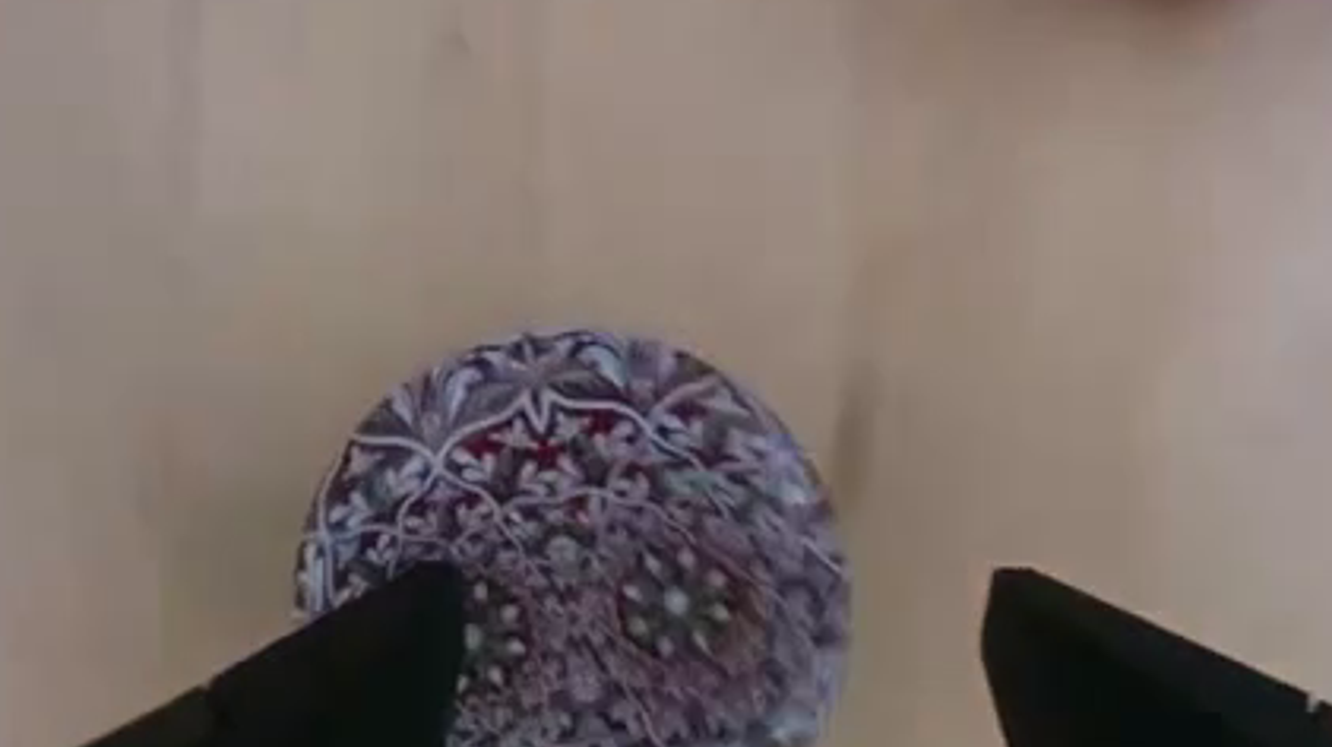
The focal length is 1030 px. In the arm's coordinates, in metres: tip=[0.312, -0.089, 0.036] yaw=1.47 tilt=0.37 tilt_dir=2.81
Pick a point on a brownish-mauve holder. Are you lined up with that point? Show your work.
Brownish-mauve holder: pixel (577, 587)
Spot straight below the gripper: (716, 608)
Gap right in the picture ≈ -0.014 m
Gap up in the picture ≈ 0.003 m
Picture right, in the arm's axes = (cos(yaw), sin(yaw)) = (cos(1.47), sin(1.47)) = (0.101, 0.995)
Picture up, in the arm's axes = (-sin(yaw), cos(yaw)) = (-0.995, 0.101)
Move = gap right × picture right + gap up × picture up = -0.014 × (0.101, 0.995) + 0.003 × (-0.995, 0.101) = (-0.004, -0.014) m
Goal = tip + move = (0.312, -0.089) + (-0.004, -0.014) = (0.308, -0.103) m
Distance to move = √((-0.004)² + (-0.014)²) = 0.015 m
Lined up (within 0.02 m)? 0.015 < 0.02, so yes
